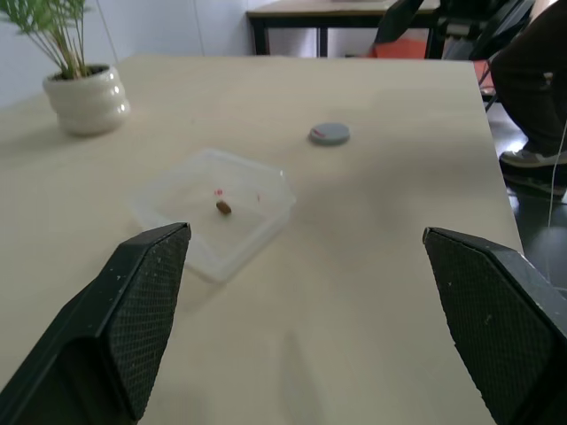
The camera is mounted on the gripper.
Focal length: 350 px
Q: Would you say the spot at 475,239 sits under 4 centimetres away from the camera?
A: no
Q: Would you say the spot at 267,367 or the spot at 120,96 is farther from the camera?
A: the spot at 120,96
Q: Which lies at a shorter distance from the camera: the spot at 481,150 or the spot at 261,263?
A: the spot at 261,263
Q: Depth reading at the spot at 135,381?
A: around 6.8 centimetres
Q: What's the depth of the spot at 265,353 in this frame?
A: around 20.7 centimetres
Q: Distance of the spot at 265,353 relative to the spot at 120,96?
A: around 45.3 centimetres
